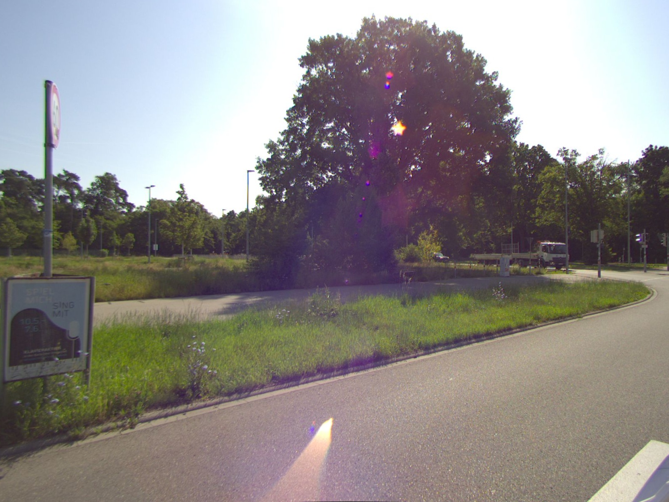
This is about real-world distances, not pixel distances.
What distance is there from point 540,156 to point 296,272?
68534 millimetres

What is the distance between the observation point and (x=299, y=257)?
18.3 m

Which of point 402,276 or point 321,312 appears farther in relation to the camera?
point 402,276

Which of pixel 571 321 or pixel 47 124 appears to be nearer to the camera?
pixel 47 124

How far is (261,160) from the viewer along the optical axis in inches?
1351

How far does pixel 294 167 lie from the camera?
97.5 ft

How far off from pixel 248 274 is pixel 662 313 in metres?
12.3

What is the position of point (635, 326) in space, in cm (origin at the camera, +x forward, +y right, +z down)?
(839, 625, 150)

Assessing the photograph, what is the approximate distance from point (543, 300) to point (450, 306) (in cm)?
314

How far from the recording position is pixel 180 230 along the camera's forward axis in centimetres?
3252

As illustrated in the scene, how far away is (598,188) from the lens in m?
50.1

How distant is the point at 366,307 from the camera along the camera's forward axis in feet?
28.9

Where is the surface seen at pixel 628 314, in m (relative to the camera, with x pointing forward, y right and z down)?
(10.02, 7.27, 1.52)

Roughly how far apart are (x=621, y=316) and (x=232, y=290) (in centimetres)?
1095

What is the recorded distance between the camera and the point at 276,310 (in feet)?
25.2

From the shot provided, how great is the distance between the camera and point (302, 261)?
1589 cm

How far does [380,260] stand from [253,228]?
5.83 m

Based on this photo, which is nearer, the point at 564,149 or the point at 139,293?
the point at 139,293

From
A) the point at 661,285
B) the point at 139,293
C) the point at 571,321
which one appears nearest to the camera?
the point at 571,321

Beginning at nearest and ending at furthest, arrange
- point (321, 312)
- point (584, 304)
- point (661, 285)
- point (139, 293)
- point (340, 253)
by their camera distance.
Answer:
point (321, 312) < point (584, 304) < point (139, 293) < point (340, 253) < point (661, 285)

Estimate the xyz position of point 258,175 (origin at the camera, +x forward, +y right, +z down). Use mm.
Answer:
(34624, -6287, -5987)

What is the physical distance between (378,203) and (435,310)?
414 inches

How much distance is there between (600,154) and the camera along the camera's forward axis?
5103cm
